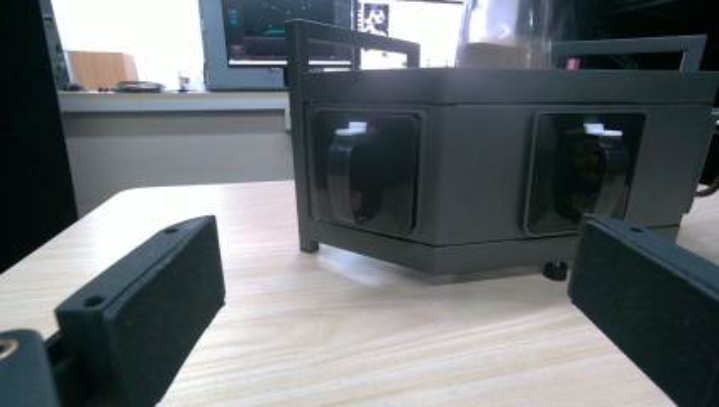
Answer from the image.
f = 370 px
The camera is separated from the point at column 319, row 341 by 19.7 centimeters.
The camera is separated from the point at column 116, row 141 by 136.8 centimeters.
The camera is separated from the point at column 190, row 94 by 139.4 centimeters.
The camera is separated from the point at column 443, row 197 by 21.3 centimeters.
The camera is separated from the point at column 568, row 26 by 137.7 centimeters.
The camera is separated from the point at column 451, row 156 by 20.8 centimeters.
